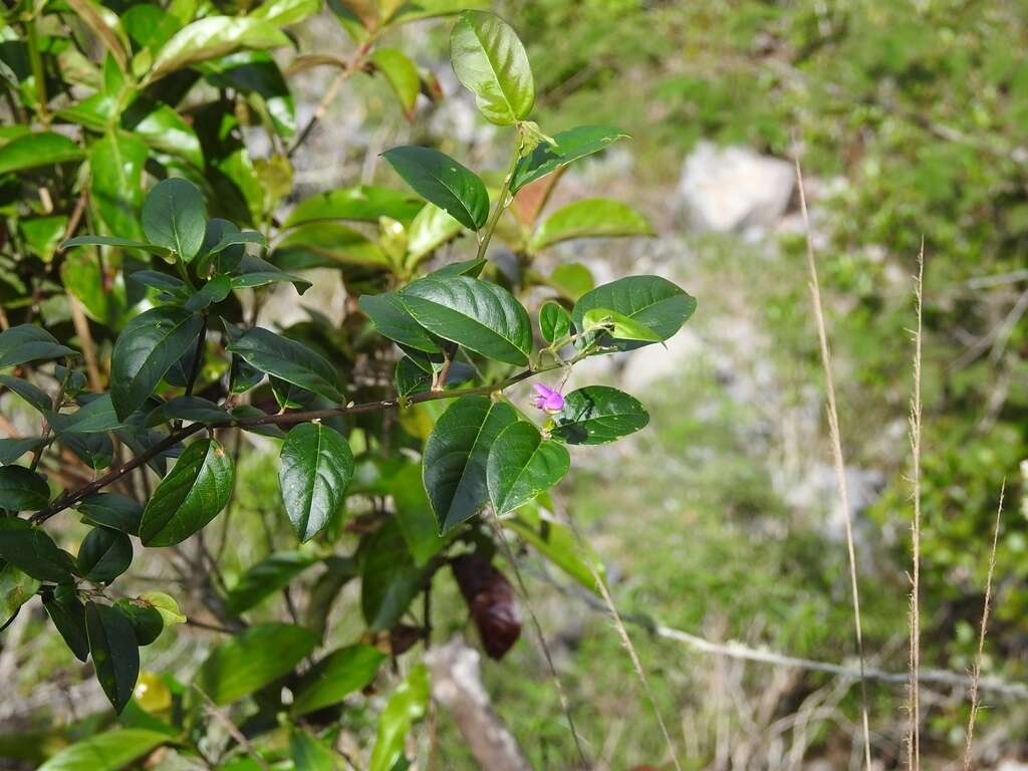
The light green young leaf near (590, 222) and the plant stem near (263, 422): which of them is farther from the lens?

the light green young leaf

